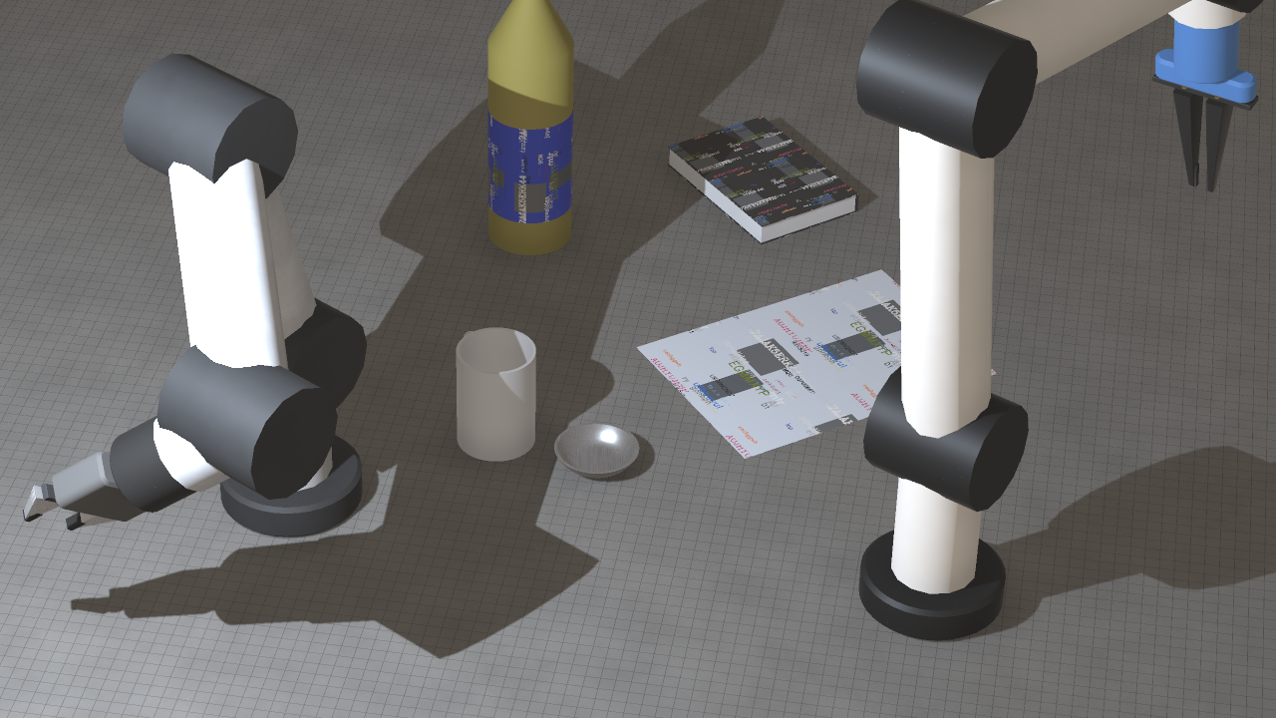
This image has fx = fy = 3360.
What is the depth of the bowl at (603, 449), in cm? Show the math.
Actual size ≈ 8.1 cm
Edges: (554, 449), (638, 449)
Size in the image = 638 − 554 = 84 px
Depth = focal length × actual size ÷ size in the image = 3360 × 8.1 ÷ 84 = 324.0 cm
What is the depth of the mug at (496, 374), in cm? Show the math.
Actual size ≈ 12.9 cm
Edges: (496, 327), (496, 461)
Size in the image = 461 − 327 = 134 px
Depth = focal length × actual size ÷ size in the image = 3360 × 12.9 ÷ 134 = 323.5 cm
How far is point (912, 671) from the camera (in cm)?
300.5
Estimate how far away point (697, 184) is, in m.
3.64
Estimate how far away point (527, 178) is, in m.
3.47
